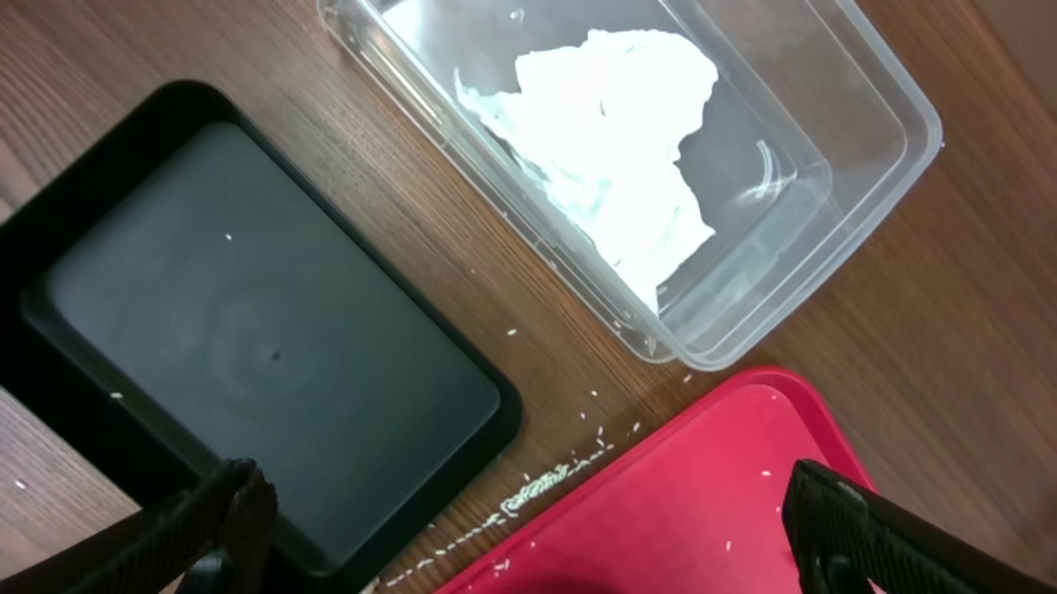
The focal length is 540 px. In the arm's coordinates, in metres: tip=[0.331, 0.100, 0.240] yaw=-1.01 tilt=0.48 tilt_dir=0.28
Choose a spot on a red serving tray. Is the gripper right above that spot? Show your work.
Red serving tray: pixel (666, 527)
Going straight down, the gripper lands at: (474, 352)
Offset right in the picture ≈ 0.131 m
Offset up in the picture ≈ -0.120 m
Picture right, in the arm's axes = (cos(yaw), sin(yaw)) = (cos(-1.01), sin(-1.01)) = (0.532, -0.847)
Picture up, in the arm's axes = (-sin(yaw), cos(yaw)) = (0.847, 0.532)
Move = offset right * picture right + offset up * picture up = 0.131 * (0.532, -0.847) + (-0.120) * (0.847, 0.532) = (-0.032, -0.175) m
Goal = tip + move = (0.331, 0.100) + (-0.032, -0.175) = (0.299, -0.075) m
Length of the move = sqrt((-0.032)^2 + (-0.175)^2) = 0.178 m
Lined up (within 0.02 m)? 0.178 >= 0.02, so no
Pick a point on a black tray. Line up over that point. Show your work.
Black tray: pixel (218, 330)
Going straight down, the gripper lands at: (474, 352)
Offset right in the picture ≈ -0.152 m
Offset up in the picture ≈ 0.014 m
Picture right, in the arm's axes = (cos(yaw), sin(yaw)) = (cos(-1.01), sin(-1.01)) = (0.532, -0.847)
Picture up, in the arm's axes = (-sin(yaw), cos(yaw)) = (0.847, 0.532)
Move = offset right * picture right + offset up * picture up = -0.152 * (0.532, -0.847) + 0.014 * (0.847, 0.532) = (-0.069, 0.136) m
Goal = tip + move = (0.331, 0.100) + (-0.069, 0.136) = (0.262, 0.236) m
Length of the move = sqrt((-0.069)^2 + 0.136^2) = 0.153 m
Lined up before moving (within 0.02 m)? 0.153 >= 0.02, so no
